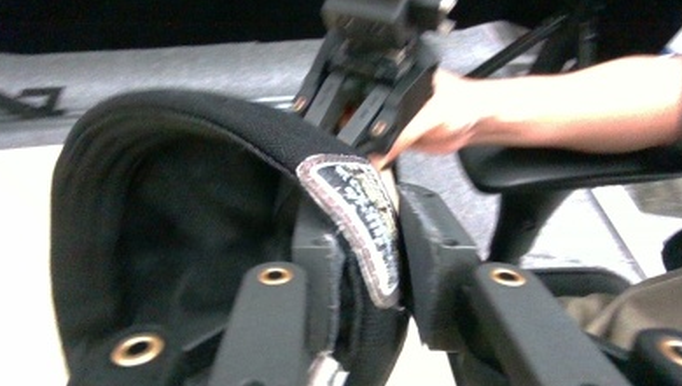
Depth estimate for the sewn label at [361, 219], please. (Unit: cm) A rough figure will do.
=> 9cm
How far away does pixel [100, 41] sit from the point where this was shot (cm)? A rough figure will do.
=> 116cm
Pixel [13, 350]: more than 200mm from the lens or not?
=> Yes
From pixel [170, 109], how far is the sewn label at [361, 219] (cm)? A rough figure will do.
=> 7cm
